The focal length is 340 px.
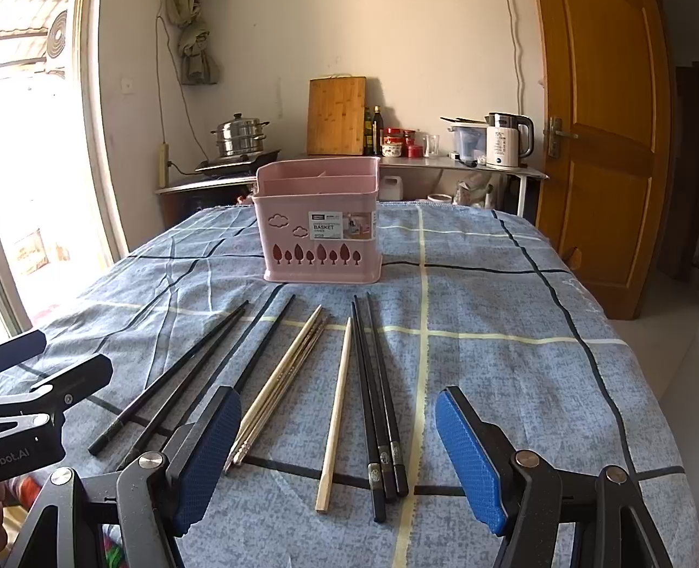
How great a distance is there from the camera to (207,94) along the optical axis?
5.486 feet

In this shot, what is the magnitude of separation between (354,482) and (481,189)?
5.345ft

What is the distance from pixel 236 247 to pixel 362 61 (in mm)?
1507

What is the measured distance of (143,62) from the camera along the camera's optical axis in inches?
46.28

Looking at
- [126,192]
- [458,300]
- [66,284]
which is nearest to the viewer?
[458,300]

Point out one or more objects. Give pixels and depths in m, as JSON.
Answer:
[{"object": "pink utensil basket", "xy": [319, 228], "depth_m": 0.380}]

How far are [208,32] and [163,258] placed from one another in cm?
182.9

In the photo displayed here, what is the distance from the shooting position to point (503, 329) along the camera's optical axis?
0.297m

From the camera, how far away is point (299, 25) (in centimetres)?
143.5

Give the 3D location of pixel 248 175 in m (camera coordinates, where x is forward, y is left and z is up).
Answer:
(1.411, 0.449, 0.493)

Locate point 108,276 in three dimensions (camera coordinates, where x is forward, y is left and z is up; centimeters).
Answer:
(46.7, 41.3, 2.0)

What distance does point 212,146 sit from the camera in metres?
1.820

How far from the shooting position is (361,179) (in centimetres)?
39.0

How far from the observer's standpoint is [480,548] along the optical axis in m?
0.125

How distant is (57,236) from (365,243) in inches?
154.34

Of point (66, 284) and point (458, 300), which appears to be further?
point (66, 284)

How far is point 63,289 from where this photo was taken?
83.72 inches

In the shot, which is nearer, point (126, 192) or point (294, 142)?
point (126, 192)
